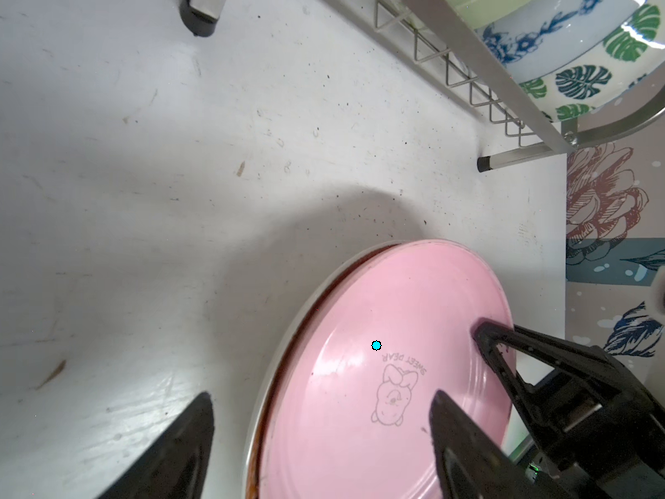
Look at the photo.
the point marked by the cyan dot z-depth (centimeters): 17.9
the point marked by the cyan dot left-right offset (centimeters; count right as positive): +3.7
